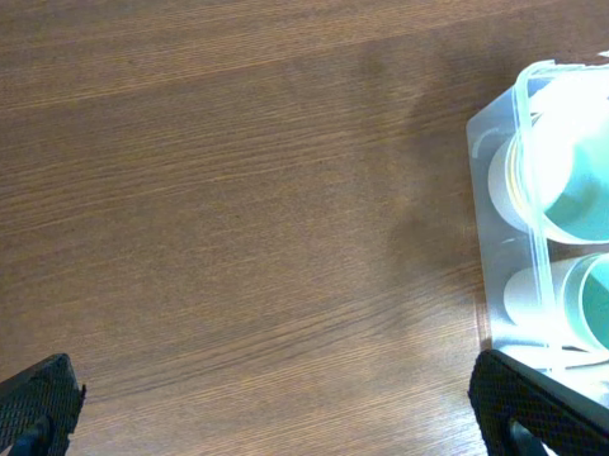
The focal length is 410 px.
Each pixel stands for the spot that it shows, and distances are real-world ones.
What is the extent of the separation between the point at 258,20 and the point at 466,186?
256mm

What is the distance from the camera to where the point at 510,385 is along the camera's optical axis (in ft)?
0.273

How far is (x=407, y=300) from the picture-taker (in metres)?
0.388

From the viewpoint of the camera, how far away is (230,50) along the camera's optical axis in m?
0.386

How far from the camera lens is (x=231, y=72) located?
38.4cm

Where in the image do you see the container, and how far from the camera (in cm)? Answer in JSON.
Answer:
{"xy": [491, 190], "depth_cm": 37.0}

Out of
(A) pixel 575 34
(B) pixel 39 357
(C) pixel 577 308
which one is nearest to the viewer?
(C) pixel 577 308

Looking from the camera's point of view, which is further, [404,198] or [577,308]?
[404,198]

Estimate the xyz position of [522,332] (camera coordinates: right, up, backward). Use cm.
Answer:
(18.5, -8.9, -36.0)

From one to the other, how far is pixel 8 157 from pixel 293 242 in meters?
0.267

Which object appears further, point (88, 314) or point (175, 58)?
point (175, 58)

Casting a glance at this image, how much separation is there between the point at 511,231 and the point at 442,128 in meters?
0.121

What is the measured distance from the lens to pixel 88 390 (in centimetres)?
34.4

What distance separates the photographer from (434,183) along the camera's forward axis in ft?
1.317

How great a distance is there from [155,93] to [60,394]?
341mm

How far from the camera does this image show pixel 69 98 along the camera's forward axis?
36.2cm

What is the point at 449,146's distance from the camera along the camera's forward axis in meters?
0.406

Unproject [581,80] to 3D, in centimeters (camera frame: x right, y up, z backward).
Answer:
(22.1, 11.8, -33.9)
